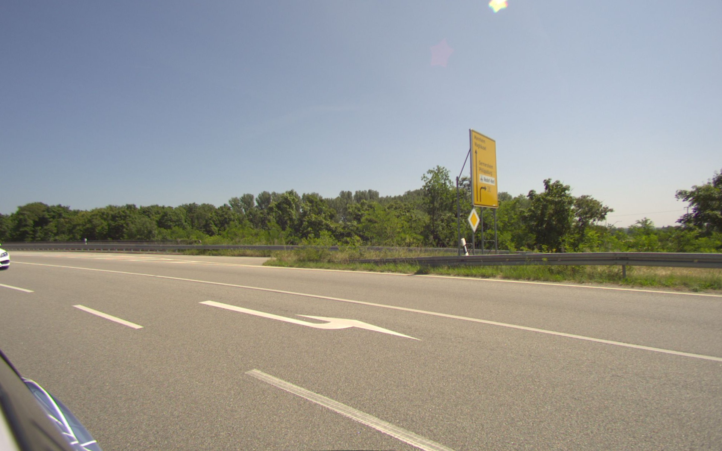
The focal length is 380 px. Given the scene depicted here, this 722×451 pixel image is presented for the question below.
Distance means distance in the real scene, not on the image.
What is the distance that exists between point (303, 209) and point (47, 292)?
25338 mm

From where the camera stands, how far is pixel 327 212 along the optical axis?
3615 cm

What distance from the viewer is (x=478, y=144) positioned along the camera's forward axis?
40.4 feet

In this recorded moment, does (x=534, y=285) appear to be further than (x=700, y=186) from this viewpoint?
No

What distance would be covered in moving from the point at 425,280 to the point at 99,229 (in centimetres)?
8511

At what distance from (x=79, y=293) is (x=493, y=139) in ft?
43.1

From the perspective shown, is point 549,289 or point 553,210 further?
point 553,210

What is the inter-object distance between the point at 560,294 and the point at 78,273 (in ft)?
50.5

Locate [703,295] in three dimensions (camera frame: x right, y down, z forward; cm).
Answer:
(647, 129, 696)

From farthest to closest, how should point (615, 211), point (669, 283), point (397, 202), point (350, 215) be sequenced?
point (397, 202), point (350, 215), point (615, 211), point (669, 283)

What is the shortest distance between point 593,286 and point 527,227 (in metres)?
14.7

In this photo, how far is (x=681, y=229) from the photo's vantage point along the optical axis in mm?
20129

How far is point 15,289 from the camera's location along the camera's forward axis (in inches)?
390

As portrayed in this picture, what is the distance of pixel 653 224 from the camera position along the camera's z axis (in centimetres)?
2057

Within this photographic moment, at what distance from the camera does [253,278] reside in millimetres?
11422

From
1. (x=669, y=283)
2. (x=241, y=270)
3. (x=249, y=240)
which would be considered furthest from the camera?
(x=249, y=240)

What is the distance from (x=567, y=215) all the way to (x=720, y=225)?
9012 mm

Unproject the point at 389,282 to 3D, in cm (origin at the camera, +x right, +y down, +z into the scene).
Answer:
(90, 149, 984)

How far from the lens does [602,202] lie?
21605mm

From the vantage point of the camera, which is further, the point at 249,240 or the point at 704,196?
the point at 249,240

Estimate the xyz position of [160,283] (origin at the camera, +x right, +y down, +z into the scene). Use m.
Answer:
(-5.64, 1.65, 10.84)

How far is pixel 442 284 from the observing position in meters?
9.34

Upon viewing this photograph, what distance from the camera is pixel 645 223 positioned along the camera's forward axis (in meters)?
20.8
